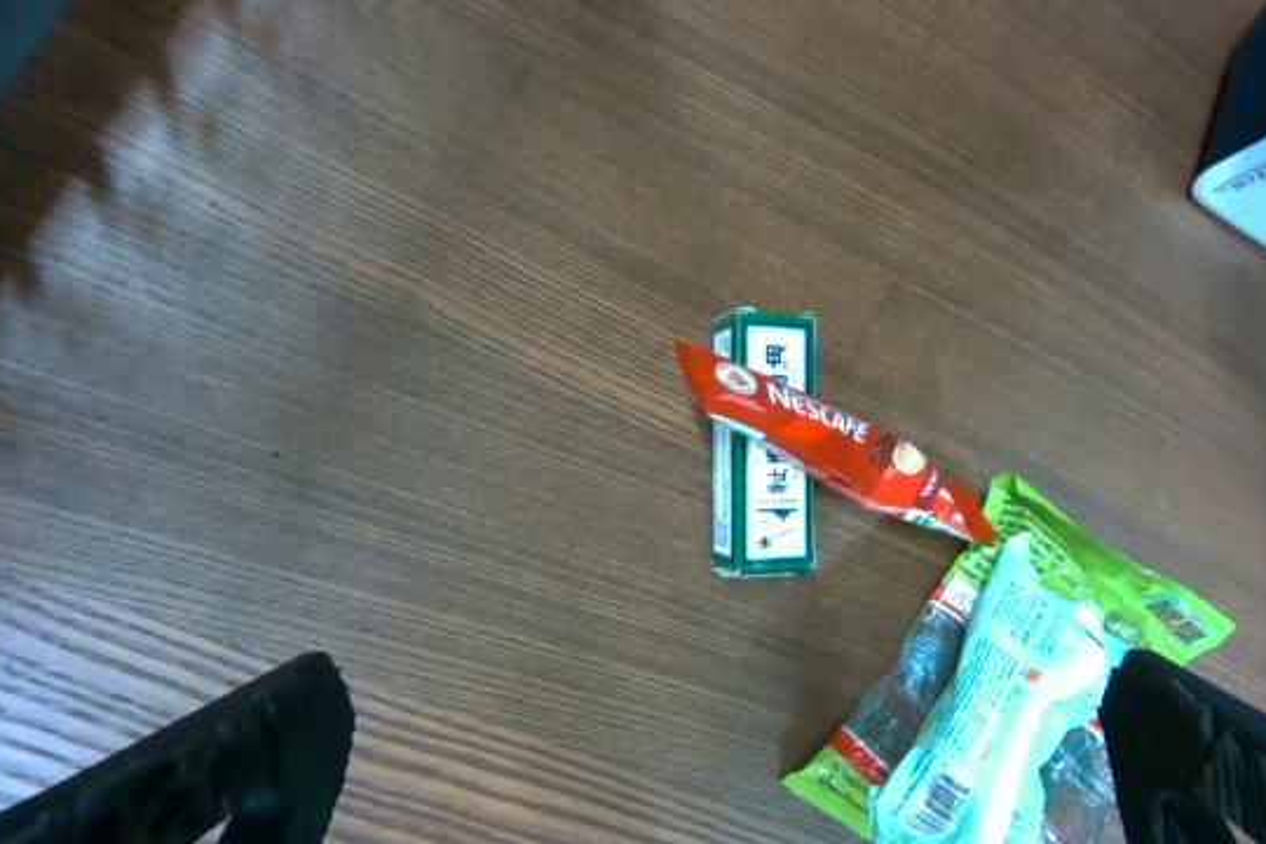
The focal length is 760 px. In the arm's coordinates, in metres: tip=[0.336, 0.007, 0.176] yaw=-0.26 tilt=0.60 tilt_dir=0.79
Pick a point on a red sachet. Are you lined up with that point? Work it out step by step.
Red sachet: pixel (852, 455)
Going straight down, the gripper lands at: (557, 544)
Offset right in the picture ~ 0.103 m
Offset up in the picture ~ 0.034 m
Picture right, in the arm's axes = (cos(yaw), sin(yaw)) = (cos(-0.26), sin(-0.26)) = (0.966, -0.257)
Picture up, in the arm's axes = (-sin(yaw), cos(yaw)) = (0.257, 0.966)
Move = offset right * picture right + offset up * picture up = 0.103 * (0.966, -0.257) + 0.034 * (0.257, 0.966) = (0.108, 0.006) m
Target = tip + move = (0.336, 0.007) + (0.108, 0.006) = (0.444, 0.013) m
Length of the move = sqrt(0.108**2 + 0.006**2) = 0.108 m
Lined up (within 0.02 m)? 0.108 >= 0.02, so no
